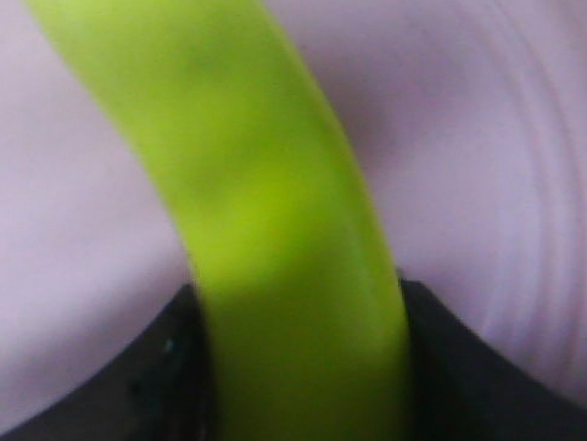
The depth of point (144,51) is 105 mm.
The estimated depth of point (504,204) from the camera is 128 mm.
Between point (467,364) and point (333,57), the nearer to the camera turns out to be point (467,364).
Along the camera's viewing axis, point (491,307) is 127 mm out.
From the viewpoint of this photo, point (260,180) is 106 mm away.
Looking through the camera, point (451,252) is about 128 mm away.
